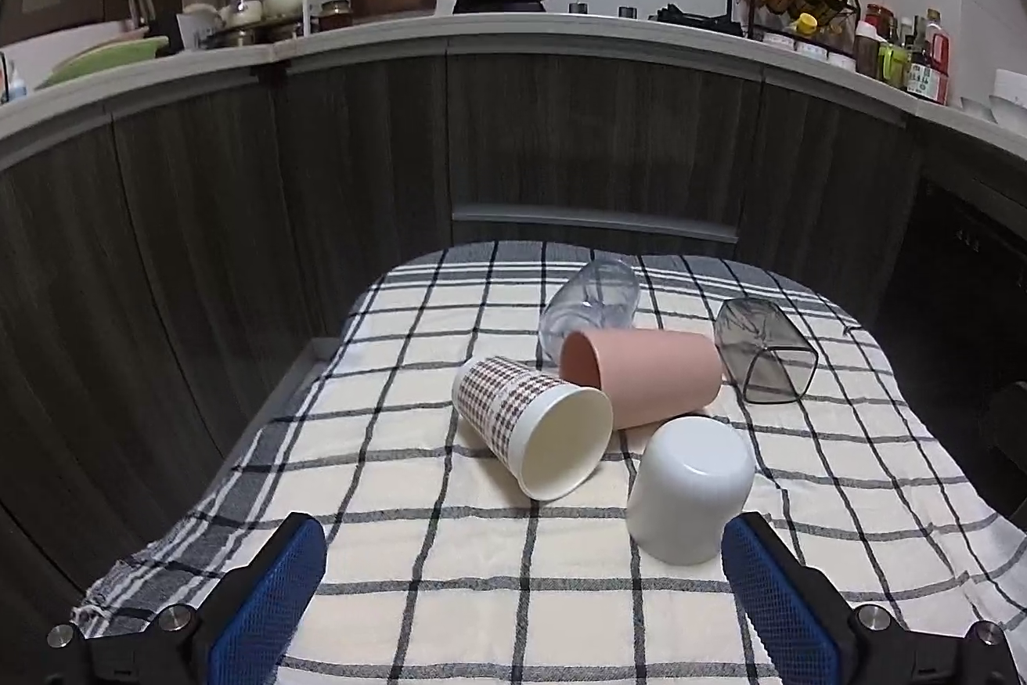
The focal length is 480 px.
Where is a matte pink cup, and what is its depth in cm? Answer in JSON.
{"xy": [643, 377], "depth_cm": 30.5}
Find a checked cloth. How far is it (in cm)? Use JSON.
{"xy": [497, 640], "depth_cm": 21.2}
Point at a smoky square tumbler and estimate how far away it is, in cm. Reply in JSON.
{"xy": [764, 354], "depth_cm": 34.9}
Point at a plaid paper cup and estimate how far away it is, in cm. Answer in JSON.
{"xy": [529, 424], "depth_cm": 25.5}
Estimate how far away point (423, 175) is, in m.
0.878
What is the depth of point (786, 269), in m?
0.912
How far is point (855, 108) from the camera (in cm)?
66.7
